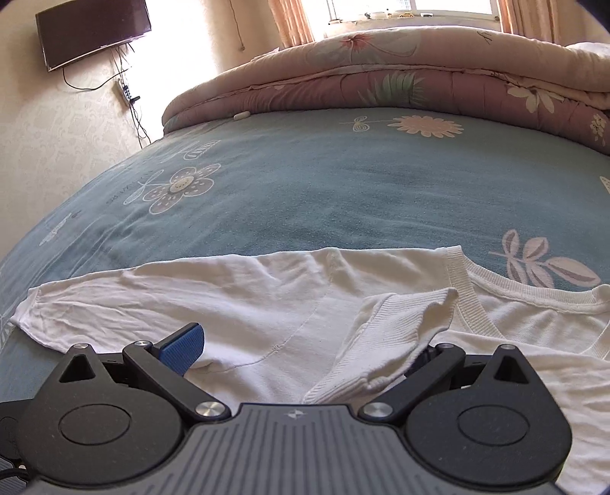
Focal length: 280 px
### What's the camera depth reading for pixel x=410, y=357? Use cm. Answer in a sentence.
Pixel x=410, y=357 has a depth from the camera of 10.2cm.

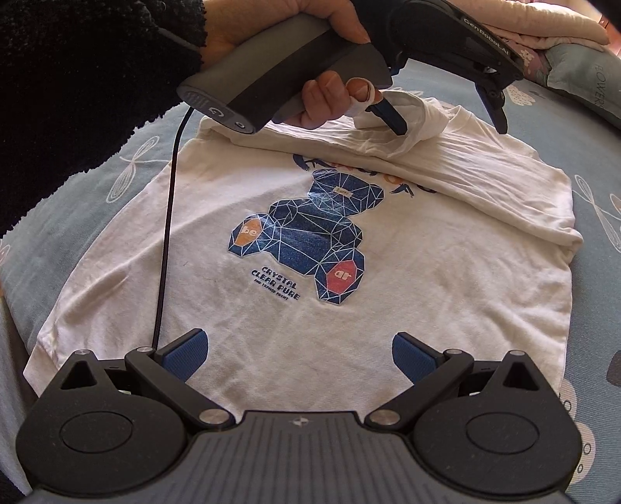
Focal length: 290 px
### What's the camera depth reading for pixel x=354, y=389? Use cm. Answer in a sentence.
Pixel x=354, y=389 has a depth from the camera of 15.1cm.

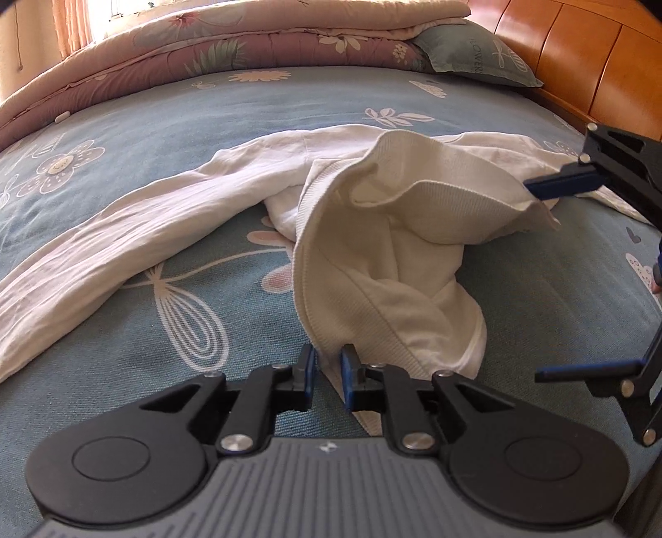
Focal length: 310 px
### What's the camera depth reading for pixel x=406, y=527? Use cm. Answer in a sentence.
Pixel x=406, y=527 has a depth from the camera of 3.6cm.

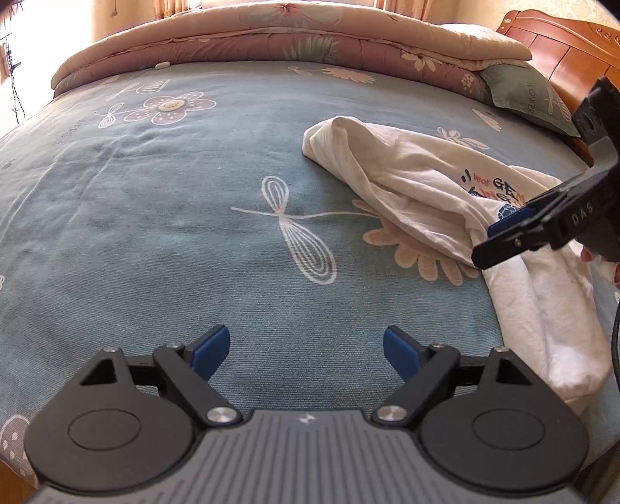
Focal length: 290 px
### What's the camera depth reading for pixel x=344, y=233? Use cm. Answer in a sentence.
Pixel x=344, y=233 has a depth from the camera of 25.3cm.

